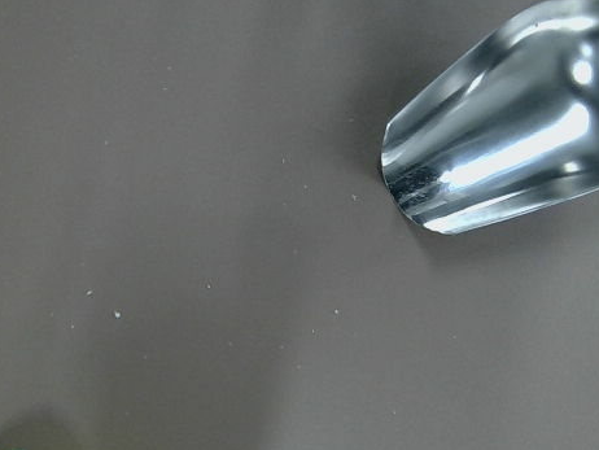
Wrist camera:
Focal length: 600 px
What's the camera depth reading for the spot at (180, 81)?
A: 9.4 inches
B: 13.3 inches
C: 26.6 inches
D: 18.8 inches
B
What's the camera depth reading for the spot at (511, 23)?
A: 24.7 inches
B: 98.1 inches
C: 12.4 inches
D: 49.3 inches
C
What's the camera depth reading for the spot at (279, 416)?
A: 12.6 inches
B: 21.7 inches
A
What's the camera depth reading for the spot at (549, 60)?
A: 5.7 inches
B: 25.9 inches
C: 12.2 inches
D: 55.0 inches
C
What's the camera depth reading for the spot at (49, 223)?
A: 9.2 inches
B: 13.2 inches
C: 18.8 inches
B
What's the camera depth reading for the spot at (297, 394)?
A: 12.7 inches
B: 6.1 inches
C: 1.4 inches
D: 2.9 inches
A
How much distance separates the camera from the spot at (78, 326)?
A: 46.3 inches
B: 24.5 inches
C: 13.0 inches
C
